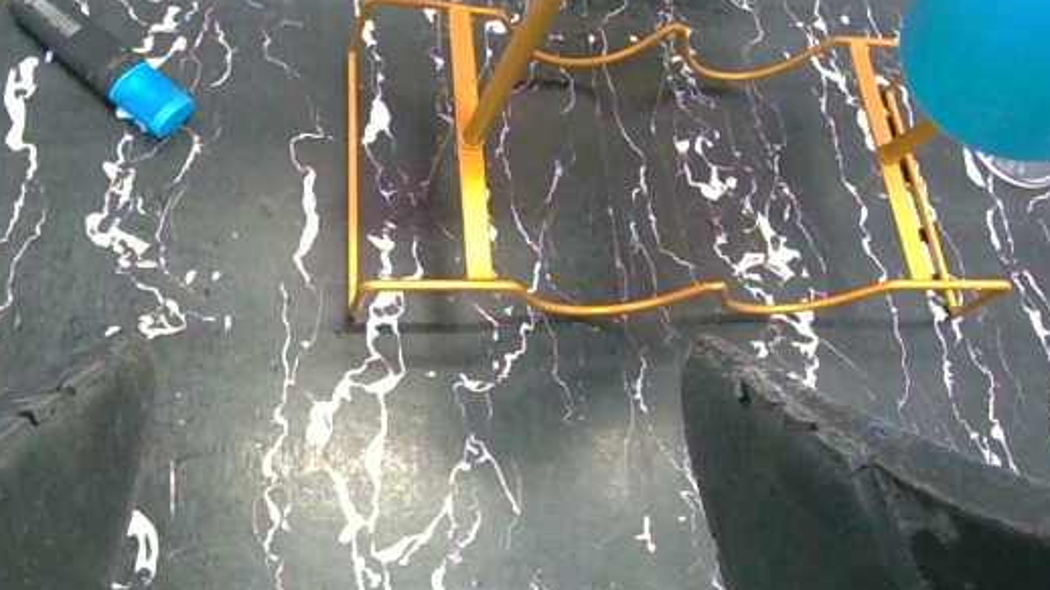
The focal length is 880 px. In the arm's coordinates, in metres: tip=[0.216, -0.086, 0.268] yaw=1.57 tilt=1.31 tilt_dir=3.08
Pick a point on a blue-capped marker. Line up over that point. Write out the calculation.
Blue-capped marker: pixel (96, 57)
Spot straight below the gripper: (301, 529)
Gap right in the picture ≈ -0.115 m
Gap up in the picture ≈ 0.217 m
Picture right, in the arm's axes = (cos(yaw), sin(yaw)) = (cos(1.57), sin(1.57)) = (0.001, 1.000)
Picture up, in the arm's axes = (-sin(yaw), cos(yaw)) = (-1.000, 0.001)
Move = gap right × picture right + gap up × picture up = -0.115 × (0.001, 1.000) + 0.217 × (-1.000, 0.001) = (-0.217, -0.115) m
Goal = tip + move = (0.216, -0.086) + (-0.217, -0.115) = (-0.001, -0.201) m
Length of the move = √((-0.217)² + (-0.115)²) = 0.246 m
Lined up before the move (within 0.02 m)? 0.246 ≥ 0.02, so no
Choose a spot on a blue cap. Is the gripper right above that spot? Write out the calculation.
Blue cap: pixel (144, 94)
Spot straight below the gripper: (301, 529)
Gap right in the picture ≈ -0.089 m
Gap up in the picture ≈ 0.199 m
Picture right, in the arm's axes = (cos(yaw), sin(yaw)) = (cos(1.57), sin(1.57)) = (0.001, 1.000)
Picture up, in the arm's axes = (-sin(yaw), cos(yaw)) = (-1.000, 0.001)
Move = gap right × picture right + gap up × picture up = -0.089 × (0.001, 1.000) + 0.199 × (-1.000, 0.001) = (-0.199, -0.089) m
Goal = tip + move = (0.216, -0.086) + (-0.199, -0.089) = (0.017, -0.175) m
Length of the move = √((-0.199)² + (-0.089)²) = 0.218 m
Lined up (within 0.02 m)? 0.218 ≥ 0.02, so no
